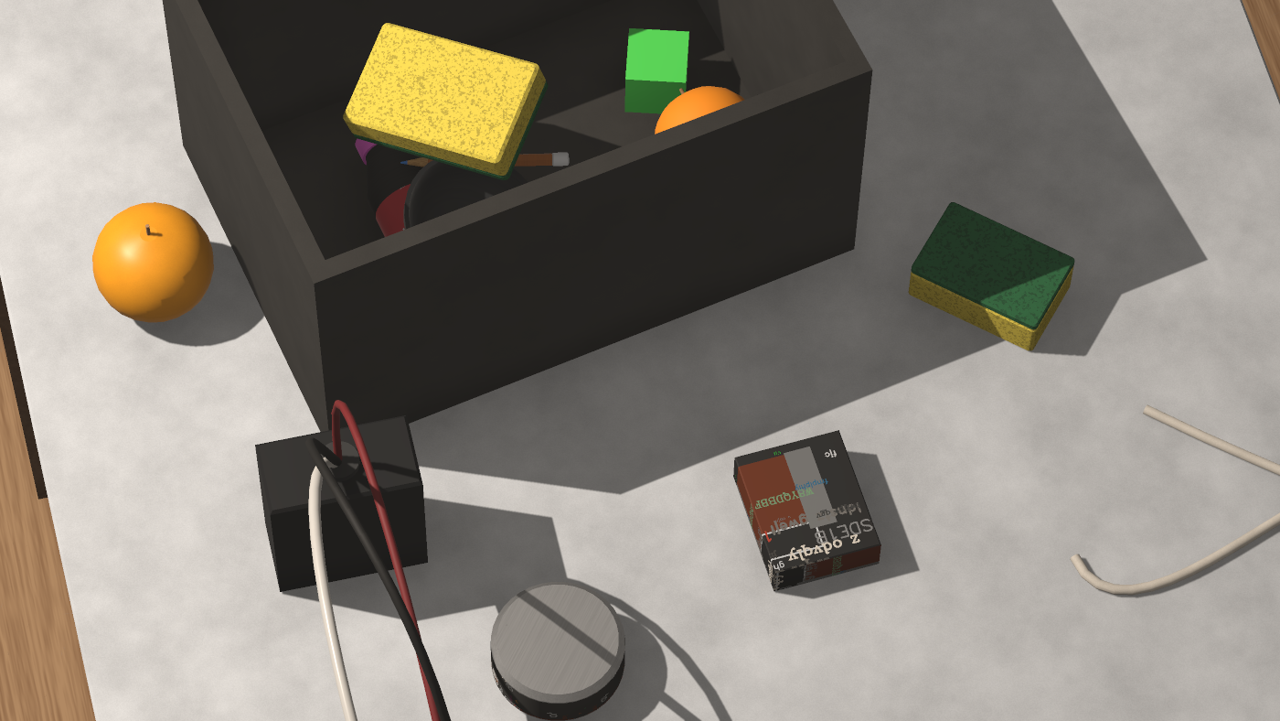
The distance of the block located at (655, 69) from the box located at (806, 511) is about 1.1 ft.
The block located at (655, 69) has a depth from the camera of 10.1 ft.
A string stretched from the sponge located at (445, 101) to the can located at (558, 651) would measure 1.2 ft.
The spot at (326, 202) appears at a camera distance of 10.1 ft.
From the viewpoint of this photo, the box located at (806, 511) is 9.6 ft away.
